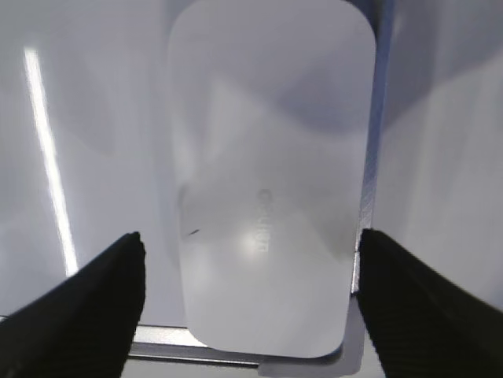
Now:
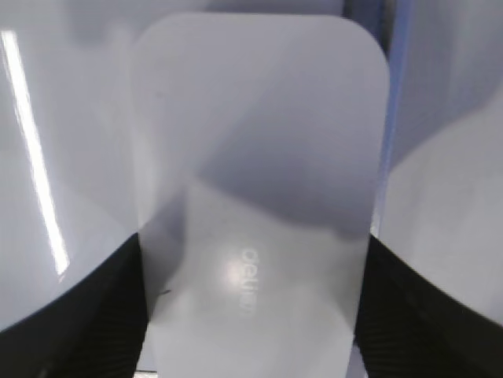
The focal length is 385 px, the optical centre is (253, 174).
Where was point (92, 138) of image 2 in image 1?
[135, 111]
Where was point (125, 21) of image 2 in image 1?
[167, 12]
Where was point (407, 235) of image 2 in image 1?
[403, 202]
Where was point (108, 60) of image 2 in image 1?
[151, 44]
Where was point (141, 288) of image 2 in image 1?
on the gripper
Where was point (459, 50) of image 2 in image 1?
[442, 36]
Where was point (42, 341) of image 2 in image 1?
on the gripper
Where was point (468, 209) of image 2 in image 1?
[455, 177]
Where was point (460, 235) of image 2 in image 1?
[449, 201]
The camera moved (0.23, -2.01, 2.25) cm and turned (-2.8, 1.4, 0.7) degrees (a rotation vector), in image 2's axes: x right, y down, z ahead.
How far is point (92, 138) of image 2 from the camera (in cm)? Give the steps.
In image 1: (135, 111)
Lens distortion: small
With the camera's turn undone = (135, 111) rotated by (2.8, -1.4, -0.7) degrees = (123, 92)
Disparity in y = 92 − 138 = -46 px
Pixels from centre = 92 − 174 = -82 px
Depth = (focal length × move down − pixels from centre × move ahead) ÷ disparity = (385 × (-2.01) − (-82) × 2.25) ÷ (-46) = (-773.85 − (-184.5)) ÷ (-46) = -589.35 ÷ (-46) = 12.8 cm
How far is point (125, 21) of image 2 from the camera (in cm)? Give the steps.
In image 1: (167, 12)
Lens distortion: small
With the camera's turn undone = (167, 12) rotated by (2.8, -1.4, -0.7) degrees = (153, -11)
Disparity in y = -11 − 21 = -32 px
Pixels from centre = -11 − 174 = -185 px
Depth = (focal length × move down − pixels from centre × move ahead) ÷ disparity = (385 × (-2.01) − (-185) × 2.25) ÷ (-32) = (-773.85 − (-416.25)) ÷ (-32) = -357.6 ÷ (-32) = 11.2 cm
